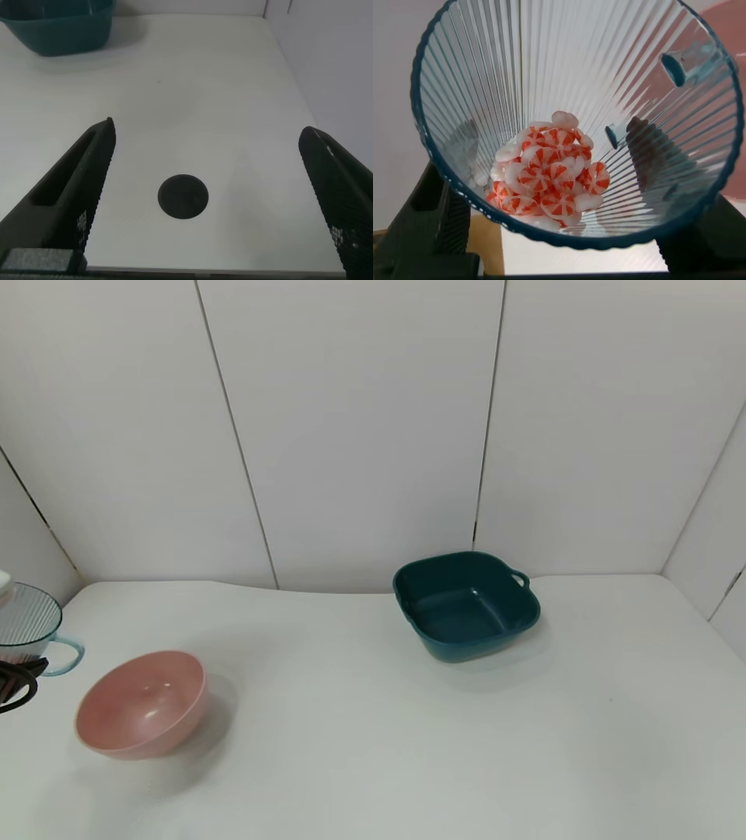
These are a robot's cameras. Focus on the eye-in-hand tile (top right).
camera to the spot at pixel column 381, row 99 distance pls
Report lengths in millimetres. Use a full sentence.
Looking through the camera, the spot at pixel column 381, row 99 is about 370 millimetres away.
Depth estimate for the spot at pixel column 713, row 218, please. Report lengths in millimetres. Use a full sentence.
The spot at pixel column 713, row 218 lies at roughly 78 millimetres from the camera.
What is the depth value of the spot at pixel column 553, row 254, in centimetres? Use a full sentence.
The range from the camera to the spot at pixel column 553, row 254 is 32.8 centimetres.
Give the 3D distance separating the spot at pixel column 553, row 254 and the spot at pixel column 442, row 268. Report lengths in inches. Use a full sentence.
Measured point to point, the spot at pixel column 553, row 254 and the spot at pixel column 442, row 268 are 11.6 inches apart.
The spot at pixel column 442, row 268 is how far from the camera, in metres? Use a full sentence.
In camera coordinates, the spot at pixel column 442, row 268 has a depth of 0.058 metres.
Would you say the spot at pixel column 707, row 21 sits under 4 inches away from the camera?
nope
